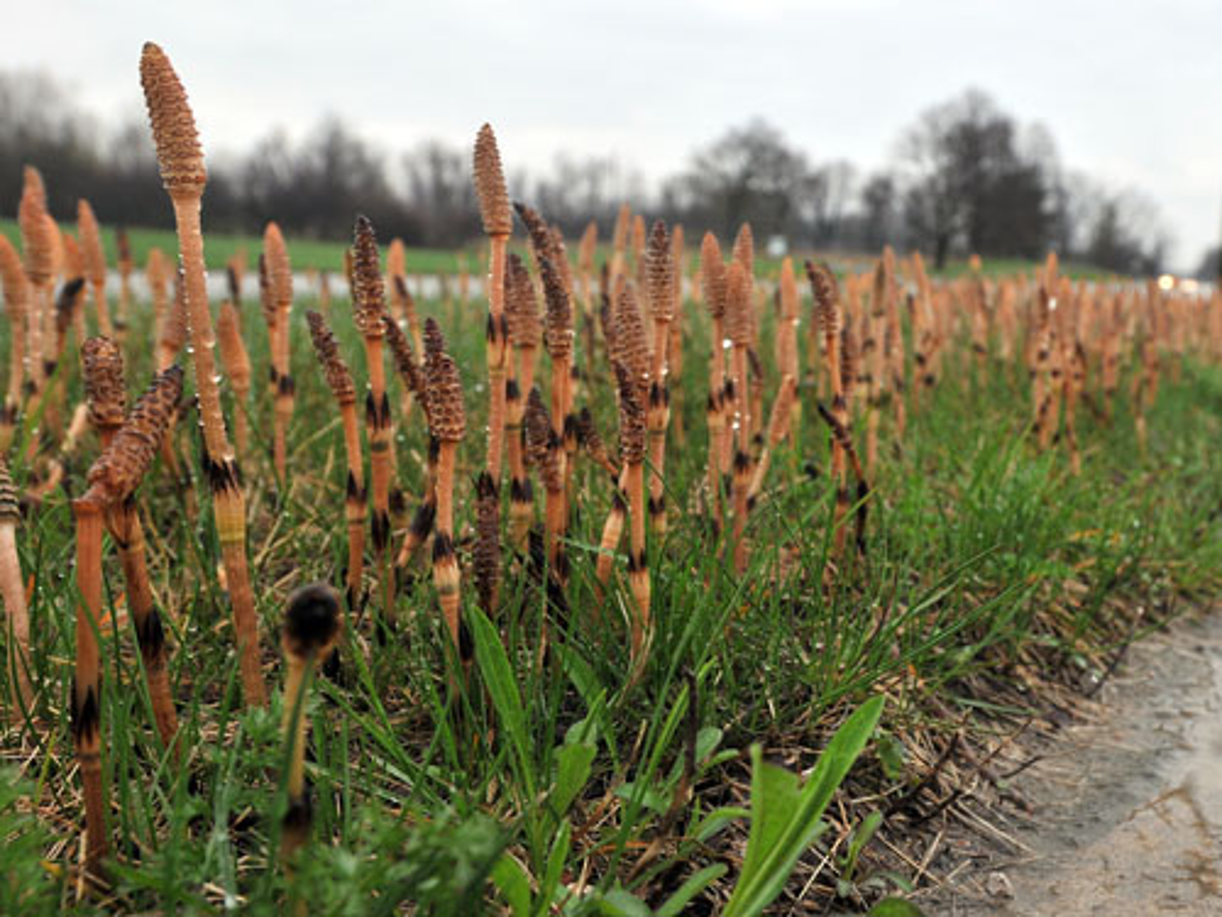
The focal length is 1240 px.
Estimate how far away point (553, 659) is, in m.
0.399
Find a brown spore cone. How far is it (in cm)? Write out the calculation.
Pixel: (172, 123)
Endpoints: (150, 42), (191, 191)
Apparent size = √((191 - 150)² + (191 - 42)²) = 155 px
Actual size ≈ 3.9 cm
Depth = focal length · actual size / apparent size = 1240 · 3.9 / 155 = 31.2 cm
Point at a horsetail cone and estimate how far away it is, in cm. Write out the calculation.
Pixel: (204, 341)
Endpoints: (150, 42), (257, 703)
Apparent size = √((257 - 150)² + (703 - 42)²) = 670 px
Actual size ≈ 17.0 cm
Depth = focal length · actual size / apparent size = 1240 · 17.0 / 670 = 31.5 cm
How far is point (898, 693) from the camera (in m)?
0.460
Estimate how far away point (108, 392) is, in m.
0.301
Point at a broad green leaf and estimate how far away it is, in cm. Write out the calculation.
Pixel: (502, 693)
Endpoints: (477, 610), (534, 795)
Apparent size = √((534 - 477)² + (795 - 610)²) = 194 px
Actual size ≈ 5.6 cm
Depth = focal length · actual size / apparent size = 1240 · 5.6 / 194 = 35.8 cm
